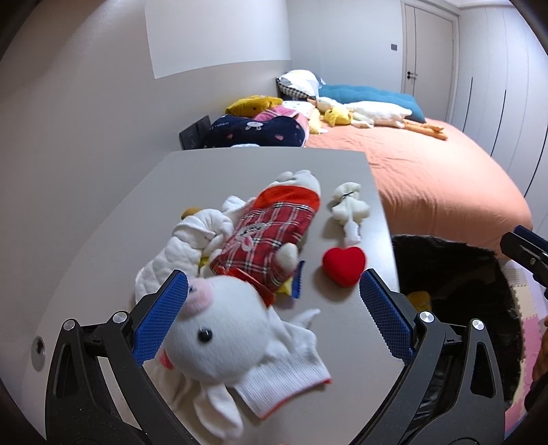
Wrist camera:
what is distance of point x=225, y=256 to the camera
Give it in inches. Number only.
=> 6.7
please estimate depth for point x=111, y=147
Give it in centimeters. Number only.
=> 31.4
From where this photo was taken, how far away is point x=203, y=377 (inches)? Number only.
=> 3.9
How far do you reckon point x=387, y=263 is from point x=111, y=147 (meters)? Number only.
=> 0.513
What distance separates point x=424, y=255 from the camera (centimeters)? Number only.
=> 31.7
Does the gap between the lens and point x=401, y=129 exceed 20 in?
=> yes
